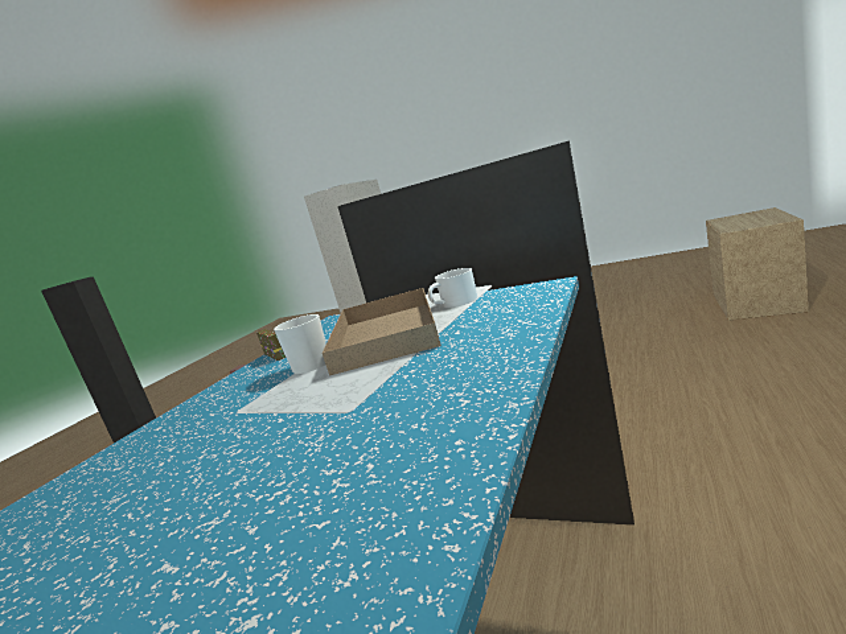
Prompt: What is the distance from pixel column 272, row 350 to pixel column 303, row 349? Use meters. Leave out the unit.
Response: 0.197

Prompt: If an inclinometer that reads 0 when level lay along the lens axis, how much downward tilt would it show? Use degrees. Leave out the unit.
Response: 14

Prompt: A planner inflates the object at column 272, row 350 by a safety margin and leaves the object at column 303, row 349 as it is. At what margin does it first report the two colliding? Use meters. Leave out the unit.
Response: 0.101

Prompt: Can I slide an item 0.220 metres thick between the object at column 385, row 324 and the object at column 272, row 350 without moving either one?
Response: no

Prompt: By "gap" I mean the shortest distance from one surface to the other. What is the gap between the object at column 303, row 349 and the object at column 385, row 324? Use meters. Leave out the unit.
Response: 0.009

